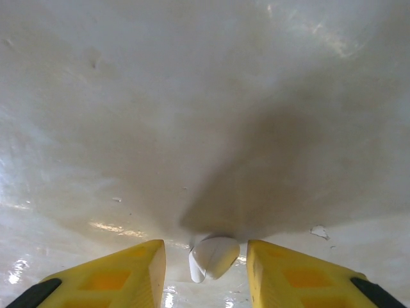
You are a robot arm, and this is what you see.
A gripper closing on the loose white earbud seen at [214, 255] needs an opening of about 2.0 cm.
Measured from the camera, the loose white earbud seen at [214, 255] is 9.1 cm away.
